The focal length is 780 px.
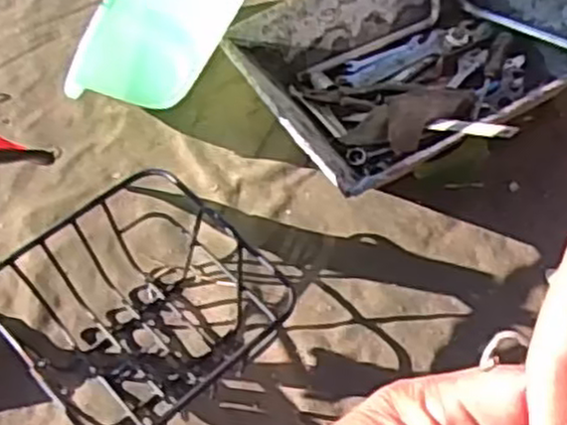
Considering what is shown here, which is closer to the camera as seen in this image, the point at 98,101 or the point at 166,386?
the point at 166,386

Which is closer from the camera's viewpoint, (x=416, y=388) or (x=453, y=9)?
(x=416, y=388)

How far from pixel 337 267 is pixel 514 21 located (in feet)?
1.463

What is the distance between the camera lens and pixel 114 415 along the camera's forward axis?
0.818 m

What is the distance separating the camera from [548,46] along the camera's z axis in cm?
105.2

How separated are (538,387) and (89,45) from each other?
0.765 meters

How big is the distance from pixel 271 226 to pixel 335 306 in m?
0.127

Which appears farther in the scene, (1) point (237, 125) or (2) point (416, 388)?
(1) point (237, 125)

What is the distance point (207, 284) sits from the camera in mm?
902

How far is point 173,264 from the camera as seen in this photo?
92.0 centimetres

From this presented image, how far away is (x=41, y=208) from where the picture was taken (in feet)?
3.179

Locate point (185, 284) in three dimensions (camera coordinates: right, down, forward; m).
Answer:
(-0.114, 0.084, 0.905)

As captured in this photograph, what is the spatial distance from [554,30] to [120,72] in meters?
0.578

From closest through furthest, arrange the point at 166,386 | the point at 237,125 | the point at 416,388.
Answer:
the point at 416,388 < the point at 166,386 < the point at 237,125

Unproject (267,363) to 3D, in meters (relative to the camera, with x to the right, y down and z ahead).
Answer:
(-0.018, 0.167, 0.847)

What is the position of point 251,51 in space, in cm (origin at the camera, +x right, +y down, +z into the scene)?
(-4.0, -20.4, 98.6)

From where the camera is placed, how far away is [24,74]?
1073mm

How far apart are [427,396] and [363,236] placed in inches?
27.40

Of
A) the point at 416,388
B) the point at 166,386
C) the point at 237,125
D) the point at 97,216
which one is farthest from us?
the point at 237,125

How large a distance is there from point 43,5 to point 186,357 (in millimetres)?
583

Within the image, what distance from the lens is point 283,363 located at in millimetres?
855

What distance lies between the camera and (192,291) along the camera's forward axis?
900 millimetres

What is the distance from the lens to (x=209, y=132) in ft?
3.361
